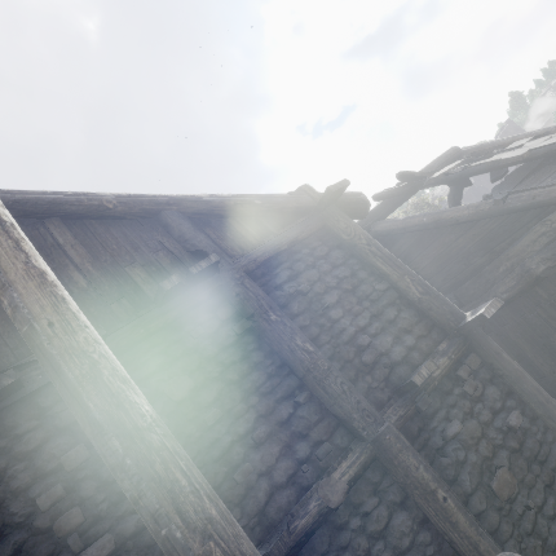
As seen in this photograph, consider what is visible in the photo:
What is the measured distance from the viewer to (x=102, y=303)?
5261mm

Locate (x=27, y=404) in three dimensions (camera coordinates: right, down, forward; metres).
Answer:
(-2.77, 1.39, 4.36)

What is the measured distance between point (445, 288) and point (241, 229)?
6.24 meters

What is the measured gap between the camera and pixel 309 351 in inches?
223

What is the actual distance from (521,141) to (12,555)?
12.1 metres

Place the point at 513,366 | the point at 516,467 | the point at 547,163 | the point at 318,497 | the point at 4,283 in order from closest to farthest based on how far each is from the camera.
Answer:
1. the point at 4,283
2. the point at 318,497
3. the point at 516,467
4. the point at 513,366
5. the point at 547,163

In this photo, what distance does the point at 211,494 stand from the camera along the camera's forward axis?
2565mm

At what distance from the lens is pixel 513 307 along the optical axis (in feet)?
31.2

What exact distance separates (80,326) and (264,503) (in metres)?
3.07

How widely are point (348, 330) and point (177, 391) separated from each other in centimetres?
262

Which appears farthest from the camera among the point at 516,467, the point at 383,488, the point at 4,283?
the point at 516,467

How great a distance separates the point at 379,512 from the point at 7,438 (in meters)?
4.17

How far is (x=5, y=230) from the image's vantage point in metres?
2.96

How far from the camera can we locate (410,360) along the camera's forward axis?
6.30 meters

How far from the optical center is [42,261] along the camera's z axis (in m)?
3.03

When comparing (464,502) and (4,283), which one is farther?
(464,502)

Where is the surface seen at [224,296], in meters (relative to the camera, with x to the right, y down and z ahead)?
(-0.79, 0.26, 5.89)

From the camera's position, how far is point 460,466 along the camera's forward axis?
5.62 m

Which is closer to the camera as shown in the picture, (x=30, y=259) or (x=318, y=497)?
(x=30, y=259)

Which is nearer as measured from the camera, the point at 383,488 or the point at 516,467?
the point at 383,488

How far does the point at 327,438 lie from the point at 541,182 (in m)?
6.61

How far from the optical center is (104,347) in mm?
2831

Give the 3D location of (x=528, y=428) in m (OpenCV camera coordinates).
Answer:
(3.43, 2.08, 6.32)
